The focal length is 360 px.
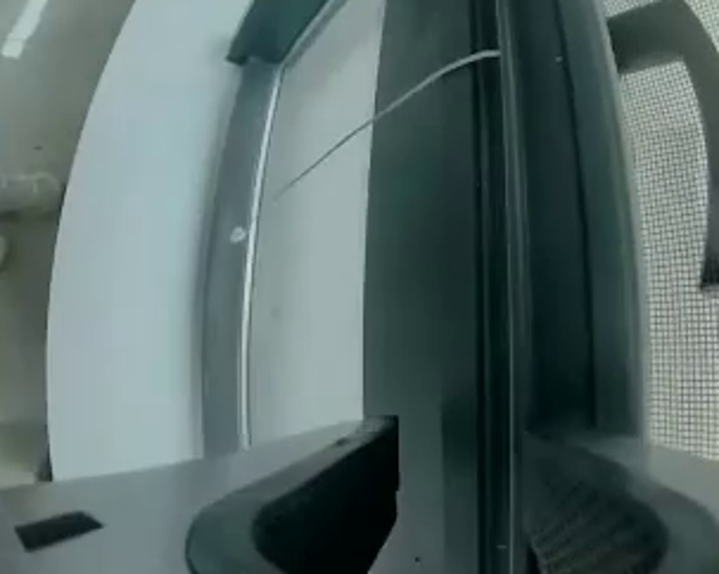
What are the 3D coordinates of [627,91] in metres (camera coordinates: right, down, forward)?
(0.109, -0.082, 0.108)

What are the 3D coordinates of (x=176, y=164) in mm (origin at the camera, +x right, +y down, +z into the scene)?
(-379, -235, 700)

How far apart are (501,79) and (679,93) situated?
74 millimetres

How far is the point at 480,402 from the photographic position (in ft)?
0.370

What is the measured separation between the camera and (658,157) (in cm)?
10.2

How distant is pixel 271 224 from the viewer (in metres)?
0.672

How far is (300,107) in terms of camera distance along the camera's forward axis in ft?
2.049

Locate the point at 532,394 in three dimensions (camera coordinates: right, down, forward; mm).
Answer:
(54, 36, 104)

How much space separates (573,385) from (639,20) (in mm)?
160

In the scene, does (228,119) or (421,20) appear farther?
(228,119)

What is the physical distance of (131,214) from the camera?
2.204 feet

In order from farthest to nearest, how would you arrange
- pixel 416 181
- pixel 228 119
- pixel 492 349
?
pixel 228 119 > pixel 416 181 > pixel 492 349

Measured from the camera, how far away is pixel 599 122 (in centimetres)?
9.4

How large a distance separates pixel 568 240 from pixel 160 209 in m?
0.762

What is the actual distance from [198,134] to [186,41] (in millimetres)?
229

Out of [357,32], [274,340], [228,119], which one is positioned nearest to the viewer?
[357,32]

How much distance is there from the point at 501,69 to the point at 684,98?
7.5 cm

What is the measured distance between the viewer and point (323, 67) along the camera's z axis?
1.847ft

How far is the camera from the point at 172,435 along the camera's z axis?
682 mm

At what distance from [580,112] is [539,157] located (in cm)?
2.2

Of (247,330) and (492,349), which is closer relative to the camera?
(492,349)

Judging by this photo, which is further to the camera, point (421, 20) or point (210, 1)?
point (210, 1)

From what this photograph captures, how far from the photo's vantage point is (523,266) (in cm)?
10.7
